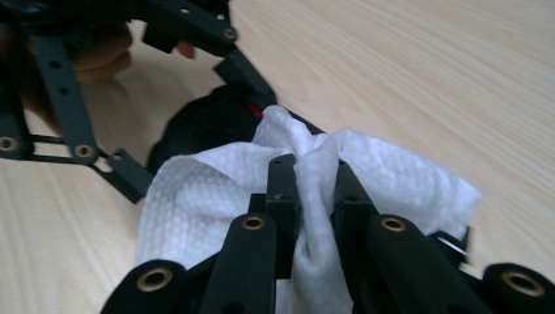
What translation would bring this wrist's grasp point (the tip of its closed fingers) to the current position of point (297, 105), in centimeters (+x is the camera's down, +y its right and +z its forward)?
(-4.4, 0.6, 8.2)

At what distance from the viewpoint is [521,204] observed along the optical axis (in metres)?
0.153

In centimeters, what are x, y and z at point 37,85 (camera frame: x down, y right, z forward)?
(-2.9, -9.6, 11.4)

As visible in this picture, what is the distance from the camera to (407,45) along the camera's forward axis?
0.232 metres

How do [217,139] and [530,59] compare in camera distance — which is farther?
[530,59]

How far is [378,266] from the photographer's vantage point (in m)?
0.059

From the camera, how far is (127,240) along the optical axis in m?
0.143

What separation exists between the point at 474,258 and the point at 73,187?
0.215 metres

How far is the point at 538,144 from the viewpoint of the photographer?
0.574 ft

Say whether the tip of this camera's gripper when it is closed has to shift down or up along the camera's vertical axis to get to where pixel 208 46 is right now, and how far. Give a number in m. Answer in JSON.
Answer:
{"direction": "up", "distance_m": 0.066}

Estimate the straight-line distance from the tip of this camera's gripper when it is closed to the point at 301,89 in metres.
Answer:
0.108

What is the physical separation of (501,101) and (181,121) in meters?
0.213

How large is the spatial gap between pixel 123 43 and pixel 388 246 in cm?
16.3

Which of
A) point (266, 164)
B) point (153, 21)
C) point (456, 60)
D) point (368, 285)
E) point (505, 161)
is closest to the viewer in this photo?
point (368, 285)

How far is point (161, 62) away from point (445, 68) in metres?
0.219

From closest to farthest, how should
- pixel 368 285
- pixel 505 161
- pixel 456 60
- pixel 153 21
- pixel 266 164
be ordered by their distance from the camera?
1. pixel 368 285
2. pixel 266 164
3. pixel 153 21
4. pixel 505 161
5. pixel 456 60

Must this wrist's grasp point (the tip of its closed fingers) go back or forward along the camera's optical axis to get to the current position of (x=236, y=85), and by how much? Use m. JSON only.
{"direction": "forward", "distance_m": 0.043}

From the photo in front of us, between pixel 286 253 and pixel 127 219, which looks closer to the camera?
pixel 286 253

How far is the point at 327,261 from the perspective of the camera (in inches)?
2.83

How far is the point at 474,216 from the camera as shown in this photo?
0.489ft

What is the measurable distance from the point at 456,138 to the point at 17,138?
0.722ft

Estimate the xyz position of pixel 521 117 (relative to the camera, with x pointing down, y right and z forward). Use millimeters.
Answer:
(-27, 163, 188)

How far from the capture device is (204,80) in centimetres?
20.9

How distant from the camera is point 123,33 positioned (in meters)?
0.150

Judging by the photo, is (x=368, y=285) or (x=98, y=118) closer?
(x=368, y=285)

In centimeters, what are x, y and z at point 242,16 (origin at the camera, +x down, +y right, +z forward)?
(-12.9, -3.0, 25.7)

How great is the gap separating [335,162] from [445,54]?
0.195m
